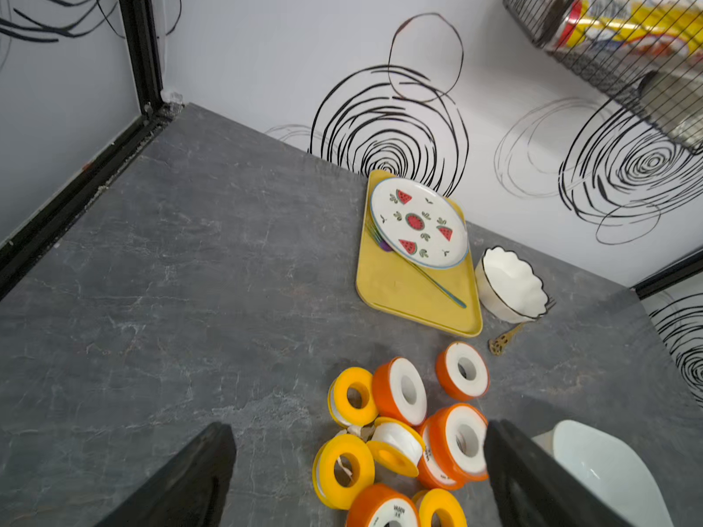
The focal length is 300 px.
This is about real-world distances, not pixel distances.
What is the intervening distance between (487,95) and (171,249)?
53.7cm

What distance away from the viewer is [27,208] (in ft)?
1.218

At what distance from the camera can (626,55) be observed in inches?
11.34

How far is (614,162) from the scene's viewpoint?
0.561 metres

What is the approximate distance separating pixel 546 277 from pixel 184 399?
69.1 cm

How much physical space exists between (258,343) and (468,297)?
1.155ft

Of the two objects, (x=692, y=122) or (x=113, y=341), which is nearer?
(x=113, y=341)

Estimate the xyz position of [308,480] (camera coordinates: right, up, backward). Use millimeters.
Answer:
(-42, -201, -291)

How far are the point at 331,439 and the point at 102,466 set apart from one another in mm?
193

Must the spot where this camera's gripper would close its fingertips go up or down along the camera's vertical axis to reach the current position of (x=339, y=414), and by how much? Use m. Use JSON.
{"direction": "down", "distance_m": 0.099}

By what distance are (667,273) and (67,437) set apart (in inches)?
45.00

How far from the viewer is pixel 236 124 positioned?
21.26 inches

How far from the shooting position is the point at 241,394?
311mm

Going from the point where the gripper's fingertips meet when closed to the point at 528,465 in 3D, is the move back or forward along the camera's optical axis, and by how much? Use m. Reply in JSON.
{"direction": "back", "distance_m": 0.024}

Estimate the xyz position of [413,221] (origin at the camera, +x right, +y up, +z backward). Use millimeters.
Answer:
(117, 74, -554)

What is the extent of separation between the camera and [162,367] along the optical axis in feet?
0.983

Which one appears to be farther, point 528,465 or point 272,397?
point 272,397

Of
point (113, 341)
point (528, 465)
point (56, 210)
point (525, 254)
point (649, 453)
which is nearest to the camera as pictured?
point (528, 465)

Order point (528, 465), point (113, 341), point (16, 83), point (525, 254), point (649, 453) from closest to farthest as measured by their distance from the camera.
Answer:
1. point (528, 465)
2. point (113, 341)
3. point (16, 83)
4. point (649, 453)
5. point (525, 254)

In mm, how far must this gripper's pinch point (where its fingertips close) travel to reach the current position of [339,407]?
239

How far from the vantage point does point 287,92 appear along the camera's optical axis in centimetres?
52.5

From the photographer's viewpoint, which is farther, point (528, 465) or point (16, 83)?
point (16, 83)

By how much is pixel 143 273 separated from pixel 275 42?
1.259 ft

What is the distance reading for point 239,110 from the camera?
1.803ft

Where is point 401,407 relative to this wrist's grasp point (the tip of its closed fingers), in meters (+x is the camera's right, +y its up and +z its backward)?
(0.052, -0.095, -0.221)

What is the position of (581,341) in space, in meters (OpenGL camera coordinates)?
(0.447, -0.143, -0.560)

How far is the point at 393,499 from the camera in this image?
267 millimetres
